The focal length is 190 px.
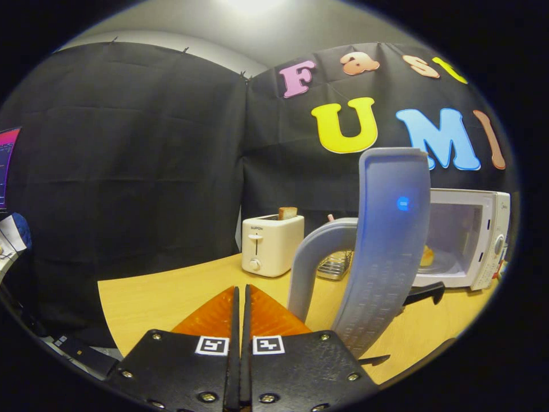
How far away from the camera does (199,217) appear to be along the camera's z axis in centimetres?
83.3

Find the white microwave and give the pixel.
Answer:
(472, 240)

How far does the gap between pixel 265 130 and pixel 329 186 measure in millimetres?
496

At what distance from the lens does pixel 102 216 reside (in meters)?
0.511

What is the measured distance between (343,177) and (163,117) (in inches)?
33.57

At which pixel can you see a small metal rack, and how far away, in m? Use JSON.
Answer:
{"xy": [334, 264], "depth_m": 0.446}

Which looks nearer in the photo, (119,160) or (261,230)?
(261,230)

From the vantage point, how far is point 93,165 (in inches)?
18.13

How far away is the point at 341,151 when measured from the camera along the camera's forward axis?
0.720 meters

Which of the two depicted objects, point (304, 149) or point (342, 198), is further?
point (304, 149)

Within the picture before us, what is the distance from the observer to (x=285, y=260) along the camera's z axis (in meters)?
0.470

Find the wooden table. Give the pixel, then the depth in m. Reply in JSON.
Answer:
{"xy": [148, 304], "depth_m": 0.265}

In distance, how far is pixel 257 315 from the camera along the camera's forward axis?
0.095 meters

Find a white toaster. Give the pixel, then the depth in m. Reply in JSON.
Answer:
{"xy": [271, 245], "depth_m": 0.443}

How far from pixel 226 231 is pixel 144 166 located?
1.809ft

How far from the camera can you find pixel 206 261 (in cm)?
86.4

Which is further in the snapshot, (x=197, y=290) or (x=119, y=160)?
(x=119, y=160)

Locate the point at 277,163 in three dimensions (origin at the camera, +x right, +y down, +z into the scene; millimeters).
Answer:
(20, -239, 897)

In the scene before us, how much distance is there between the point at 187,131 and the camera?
2.503ft

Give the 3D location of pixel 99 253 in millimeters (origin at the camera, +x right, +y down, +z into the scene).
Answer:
(-706, 222, 492)

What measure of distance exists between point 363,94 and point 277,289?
924 mm
